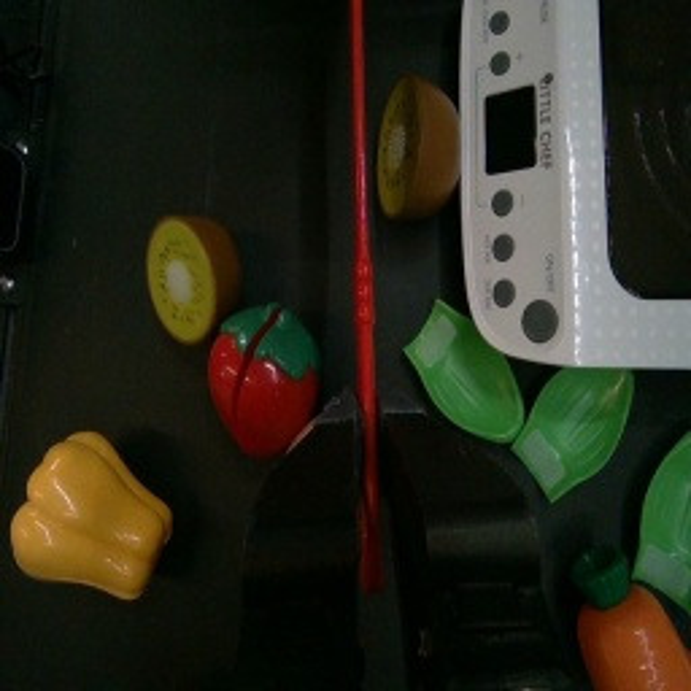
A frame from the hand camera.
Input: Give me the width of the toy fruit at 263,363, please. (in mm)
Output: roughly 45 mm
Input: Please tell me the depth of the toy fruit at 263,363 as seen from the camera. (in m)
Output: roughly 0.17 m
